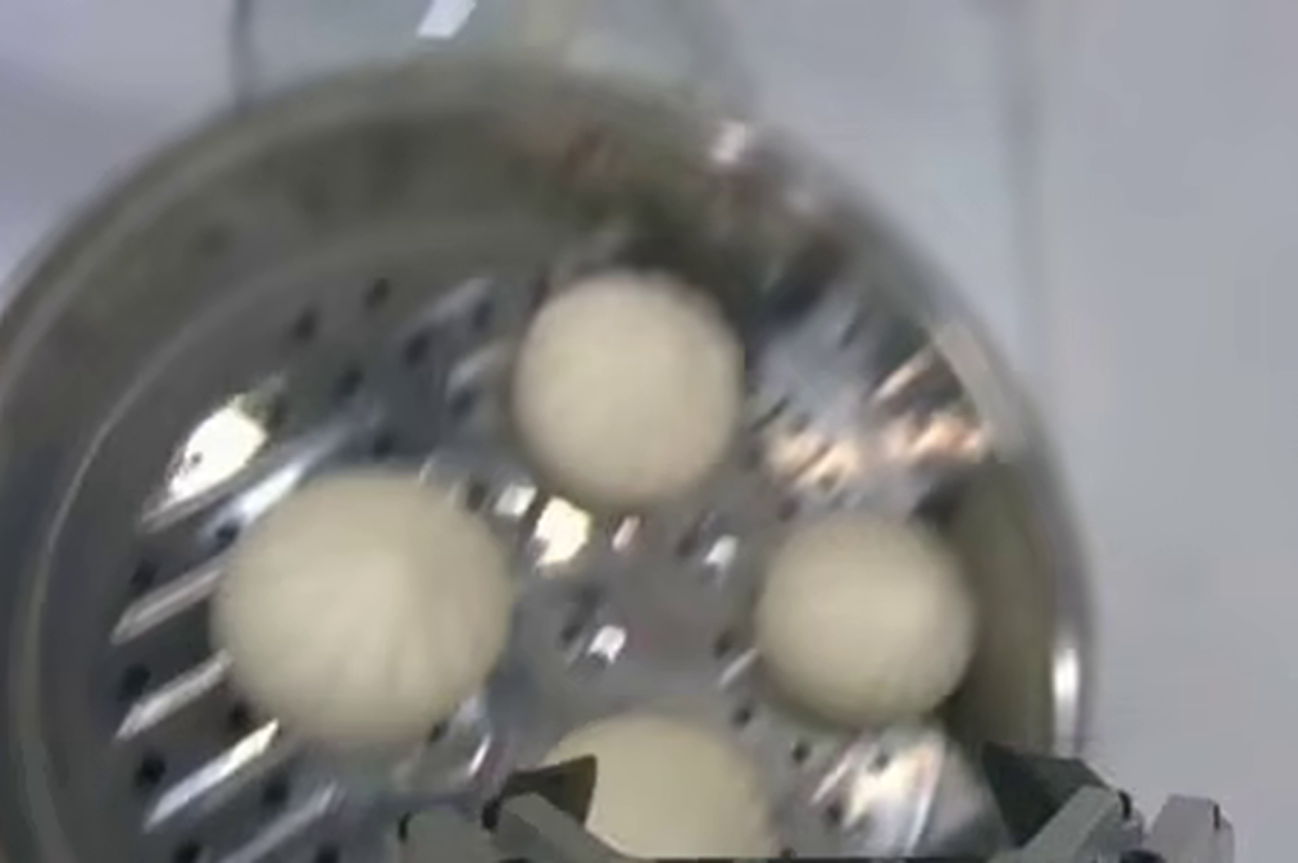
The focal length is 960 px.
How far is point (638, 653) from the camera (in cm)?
30.9
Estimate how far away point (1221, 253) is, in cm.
51.8
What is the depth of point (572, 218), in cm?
32.9
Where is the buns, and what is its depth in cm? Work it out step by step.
Pixel: (366, 606)
Opposite edges: (257, 707), (470, 514)
Size in the image = sqrt((470 - 257)^2 + (707 - 514)^2) = 287 px
Actual size: about 7.1 cm
Distance = focal length * actual size / size in the image = 960 * 7.1 / 287 = 23.7 cm
